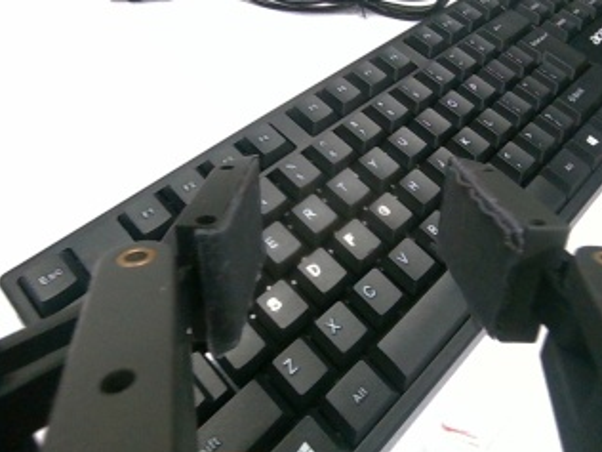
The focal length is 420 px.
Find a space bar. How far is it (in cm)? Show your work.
Position in the image: (412, 342)
Edges: (407, 317), (441, 347)
Span in pixels = sqrt((441 - 407)**2 + (347 - 317)**2) = 45 px
Physical span ~ 1.5 cm
Distance = focal length * physical span / span in pixels = 420 * 1.5 / 45 = 14.0 cm
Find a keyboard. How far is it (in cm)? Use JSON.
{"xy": [530, 84], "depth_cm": 20.9}
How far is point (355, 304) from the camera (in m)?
0.147
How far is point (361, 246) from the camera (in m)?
0.154
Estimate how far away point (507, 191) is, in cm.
9.3
